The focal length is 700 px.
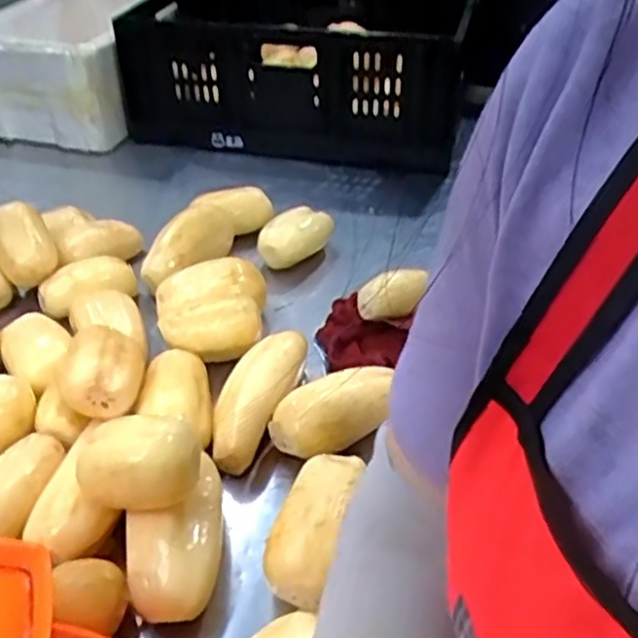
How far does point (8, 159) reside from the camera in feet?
4.230

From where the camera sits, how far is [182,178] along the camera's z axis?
128.5 centimetres

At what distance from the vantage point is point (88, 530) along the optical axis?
1.889 ft

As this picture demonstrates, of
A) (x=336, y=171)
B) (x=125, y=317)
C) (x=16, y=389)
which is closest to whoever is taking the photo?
(x=16, y=389)

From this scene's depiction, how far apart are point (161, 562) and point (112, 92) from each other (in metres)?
0.983

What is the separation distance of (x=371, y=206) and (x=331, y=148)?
0.495 ft

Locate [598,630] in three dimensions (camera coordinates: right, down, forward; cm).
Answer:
(8.3, 9.3, 20.6)

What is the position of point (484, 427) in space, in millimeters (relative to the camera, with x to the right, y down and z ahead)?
(64, 42, 268)

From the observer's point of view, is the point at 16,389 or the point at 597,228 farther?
the point at 16,389

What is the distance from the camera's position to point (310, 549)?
0.541 metres

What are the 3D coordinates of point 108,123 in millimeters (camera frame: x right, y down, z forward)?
(-393, -365, 1313)

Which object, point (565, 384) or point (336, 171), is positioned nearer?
point (565, 384)

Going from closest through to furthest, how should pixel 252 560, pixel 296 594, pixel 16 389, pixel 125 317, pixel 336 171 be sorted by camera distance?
pixel 296 594, pixel 252 560, pixel 16 389, pixel 125 317, pixel 336 171

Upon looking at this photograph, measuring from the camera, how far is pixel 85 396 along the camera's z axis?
65.0 cm

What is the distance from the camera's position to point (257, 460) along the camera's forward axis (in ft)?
2.251

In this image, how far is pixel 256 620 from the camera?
0.573m

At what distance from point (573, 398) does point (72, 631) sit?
0.382 meters

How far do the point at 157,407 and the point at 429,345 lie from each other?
39.7 centimetres

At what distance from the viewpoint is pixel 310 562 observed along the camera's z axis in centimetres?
53.7

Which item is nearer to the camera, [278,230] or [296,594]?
[296,594]

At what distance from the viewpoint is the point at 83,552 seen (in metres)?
0.571

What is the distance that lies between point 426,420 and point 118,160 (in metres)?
1.138

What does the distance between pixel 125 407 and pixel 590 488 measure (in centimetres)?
53.3
